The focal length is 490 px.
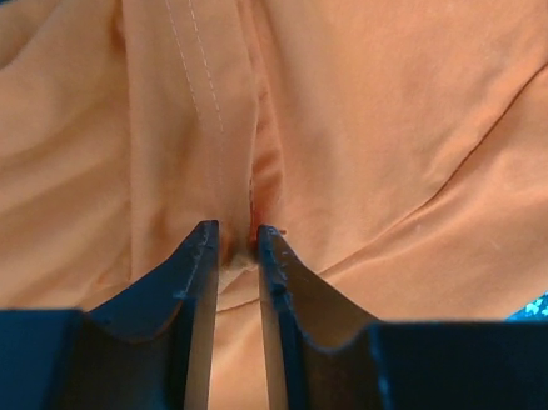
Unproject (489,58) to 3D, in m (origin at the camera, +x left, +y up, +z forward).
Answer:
(-0.070, 0.048, 0.159)

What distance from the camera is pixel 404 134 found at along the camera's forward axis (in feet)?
0.55

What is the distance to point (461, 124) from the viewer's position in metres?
0.17

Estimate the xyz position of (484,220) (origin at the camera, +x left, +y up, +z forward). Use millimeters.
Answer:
(-76, -5, 181)

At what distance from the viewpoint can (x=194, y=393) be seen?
9.6 cm

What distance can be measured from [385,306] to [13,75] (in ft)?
0.50

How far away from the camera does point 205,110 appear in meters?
0.14

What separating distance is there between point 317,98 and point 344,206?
38mm

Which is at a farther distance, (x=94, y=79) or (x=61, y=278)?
(x=61, y=278)

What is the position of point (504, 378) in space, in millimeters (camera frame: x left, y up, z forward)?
(-15, -11, 33)

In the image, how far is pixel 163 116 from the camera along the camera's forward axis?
14.8 centimetres

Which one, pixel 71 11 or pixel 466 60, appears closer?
pixel 71 11

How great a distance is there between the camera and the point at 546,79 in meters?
0.16

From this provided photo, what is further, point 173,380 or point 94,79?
point 94,79

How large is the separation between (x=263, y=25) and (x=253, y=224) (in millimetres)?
62

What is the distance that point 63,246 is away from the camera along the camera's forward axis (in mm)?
169

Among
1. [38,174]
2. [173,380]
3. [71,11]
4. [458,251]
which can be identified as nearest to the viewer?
[173,380]

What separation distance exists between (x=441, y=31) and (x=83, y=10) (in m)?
0.11

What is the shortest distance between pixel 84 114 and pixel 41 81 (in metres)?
0.02

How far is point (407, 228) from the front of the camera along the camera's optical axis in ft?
0.58

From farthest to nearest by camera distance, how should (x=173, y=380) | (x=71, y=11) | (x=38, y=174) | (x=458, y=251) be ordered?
(x=458, y=251) → (x=38, y=174) → (x=71, y=11) → (x=173, y=380)

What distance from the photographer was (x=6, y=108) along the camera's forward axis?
147 millimetres
